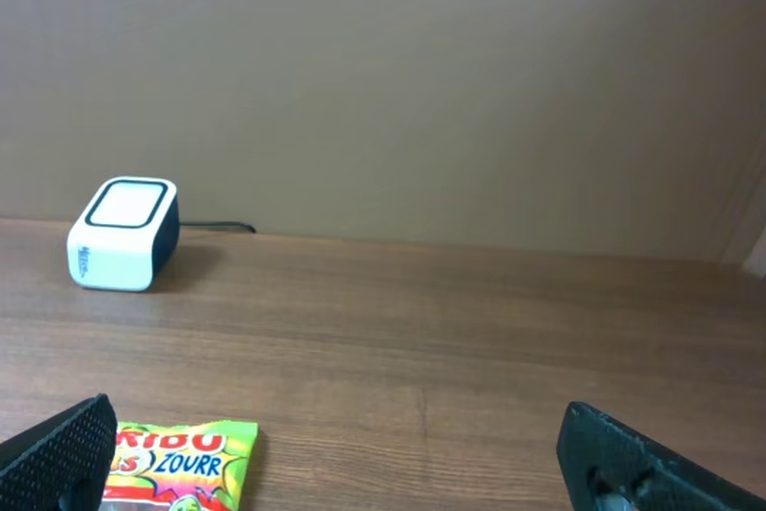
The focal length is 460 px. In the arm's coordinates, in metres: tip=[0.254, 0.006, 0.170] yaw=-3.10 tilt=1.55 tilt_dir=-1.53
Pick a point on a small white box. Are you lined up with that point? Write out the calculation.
Small white box: pixel (122, 236)
Where the gripper would land if it went straight down: below the picture
Offset right in the picture ≈ -0.214 m
Offset up in the picture ≈ 0.359 m
Picture right, in the arm's axes = (cos(yaw), sin(yaw)) = (cos(-3.10), sin(-3.10)) = (-0.999, -0.042)
Picture up, in the arm's axes = (-sin(yaw), cos(yaw)) = (0.042, -0.999)
Move = offset right * picture right + offset up * picture up = -0.214 * (-0.999, -0.042) + 0.359 * (0.042, -0.999) = (0.229, -0.350) m
Target = tip + move = (0.254, 0.006) + (0.229, -0.350) = (0.483, -0.344) m
Length of the move = sqrt(0.229^2 + (-0.350)^2) = 0.418 m
Lined up (within 0.02 m)? 0.418 >= 0.02, so no
